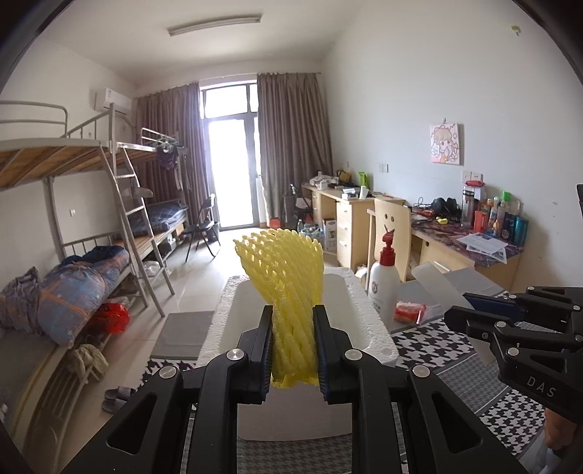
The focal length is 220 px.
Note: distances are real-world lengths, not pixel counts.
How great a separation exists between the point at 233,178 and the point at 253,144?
2.251 feet

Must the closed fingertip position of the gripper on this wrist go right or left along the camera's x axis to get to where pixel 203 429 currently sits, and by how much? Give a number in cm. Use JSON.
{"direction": "left", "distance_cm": 2.4}

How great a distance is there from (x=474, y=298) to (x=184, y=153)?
148.69 inches

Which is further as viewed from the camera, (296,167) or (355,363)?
(296,167)

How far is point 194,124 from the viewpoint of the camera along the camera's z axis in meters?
2.982

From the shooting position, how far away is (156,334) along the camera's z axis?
4.610ft

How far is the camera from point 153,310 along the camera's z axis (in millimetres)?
1683

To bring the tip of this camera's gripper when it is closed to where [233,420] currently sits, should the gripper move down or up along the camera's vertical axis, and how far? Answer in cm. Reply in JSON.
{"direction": "down", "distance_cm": 1.7}

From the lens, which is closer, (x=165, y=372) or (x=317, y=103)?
(x=165, y=372)

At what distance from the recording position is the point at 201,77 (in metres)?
2.687

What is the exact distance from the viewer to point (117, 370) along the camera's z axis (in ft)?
3.286

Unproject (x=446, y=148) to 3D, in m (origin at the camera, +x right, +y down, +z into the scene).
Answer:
(1.095, -0.755, 1.198)

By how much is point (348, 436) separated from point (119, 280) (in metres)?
1.807

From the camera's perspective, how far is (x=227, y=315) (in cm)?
23.0

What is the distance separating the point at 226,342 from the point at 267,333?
133 millimetres

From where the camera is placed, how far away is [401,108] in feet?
5.081

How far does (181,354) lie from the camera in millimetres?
364

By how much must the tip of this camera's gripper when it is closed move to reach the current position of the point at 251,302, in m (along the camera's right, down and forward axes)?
(-0.058, 0.032, 0.175)

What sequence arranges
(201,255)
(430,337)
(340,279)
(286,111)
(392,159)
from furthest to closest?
(286,111) > (201,255) > (392,159) > (430,337) > (340,279)

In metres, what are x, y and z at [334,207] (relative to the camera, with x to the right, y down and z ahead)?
(0.499, -0.557, 2.625)

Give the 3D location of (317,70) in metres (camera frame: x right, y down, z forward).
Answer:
(0.440, -3.254, 2.978)

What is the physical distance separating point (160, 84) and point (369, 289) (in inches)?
176.01

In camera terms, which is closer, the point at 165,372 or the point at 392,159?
the point at 165,372

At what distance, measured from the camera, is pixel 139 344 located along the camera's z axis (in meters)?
1.276

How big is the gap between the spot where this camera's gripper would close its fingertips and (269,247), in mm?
45

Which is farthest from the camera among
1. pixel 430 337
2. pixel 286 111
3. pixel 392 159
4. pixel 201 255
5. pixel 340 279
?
pixel 286 111

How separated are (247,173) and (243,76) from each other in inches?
70.95
